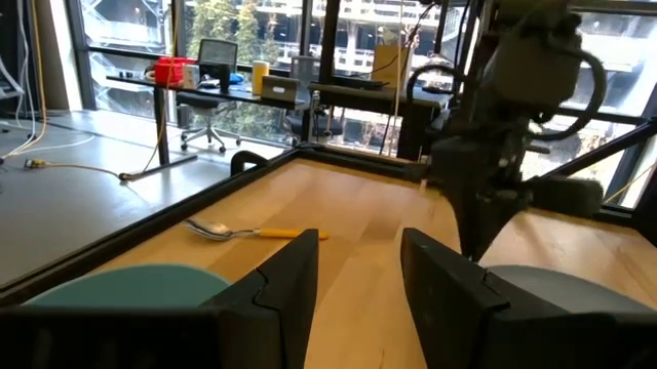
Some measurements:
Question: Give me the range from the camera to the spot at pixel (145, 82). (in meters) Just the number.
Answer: 2.180

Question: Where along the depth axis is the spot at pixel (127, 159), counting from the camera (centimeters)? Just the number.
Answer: 282.6

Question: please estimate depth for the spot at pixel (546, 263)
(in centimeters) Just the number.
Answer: 48.3

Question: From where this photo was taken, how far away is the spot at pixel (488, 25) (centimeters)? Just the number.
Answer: 31.6

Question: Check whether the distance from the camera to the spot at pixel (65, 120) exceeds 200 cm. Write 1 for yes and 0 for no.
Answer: 1

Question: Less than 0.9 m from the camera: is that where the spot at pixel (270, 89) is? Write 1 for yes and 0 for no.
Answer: 0

